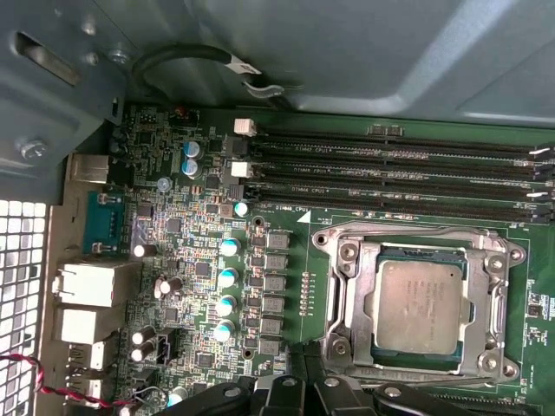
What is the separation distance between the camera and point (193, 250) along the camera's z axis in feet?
0.572

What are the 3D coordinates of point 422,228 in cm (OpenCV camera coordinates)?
(7.1, 0.7, 16.7)

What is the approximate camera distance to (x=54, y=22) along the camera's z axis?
9.7 centimetres

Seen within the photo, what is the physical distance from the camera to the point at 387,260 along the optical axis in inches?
6.37

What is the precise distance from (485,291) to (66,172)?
19.7cm

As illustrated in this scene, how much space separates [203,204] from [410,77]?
4.35 inches

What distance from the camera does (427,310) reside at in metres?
0.159

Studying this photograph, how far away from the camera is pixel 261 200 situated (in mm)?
167

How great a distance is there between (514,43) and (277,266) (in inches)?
4.80

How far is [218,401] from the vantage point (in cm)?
9.3

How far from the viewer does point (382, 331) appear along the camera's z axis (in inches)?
6.34

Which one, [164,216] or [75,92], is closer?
[75,92]

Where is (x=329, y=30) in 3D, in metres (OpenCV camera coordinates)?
(0.017, -0.059, 0.110)

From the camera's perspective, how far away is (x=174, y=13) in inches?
4.10

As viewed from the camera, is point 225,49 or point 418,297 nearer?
point 225,49

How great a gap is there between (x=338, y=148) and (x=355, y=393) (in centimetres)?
11.2

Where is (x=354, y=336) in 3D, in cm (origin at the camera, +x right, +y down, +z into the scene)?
(3.7, 5.9, 16.2)

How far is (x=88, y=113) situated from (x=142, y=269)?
8.4 cm

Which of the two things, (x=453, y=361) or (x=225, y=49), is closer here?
(x=225, y=49)

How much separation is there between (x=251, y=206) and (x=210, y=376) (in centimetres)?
8.8

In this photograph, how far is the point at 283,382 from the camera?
0.105 m
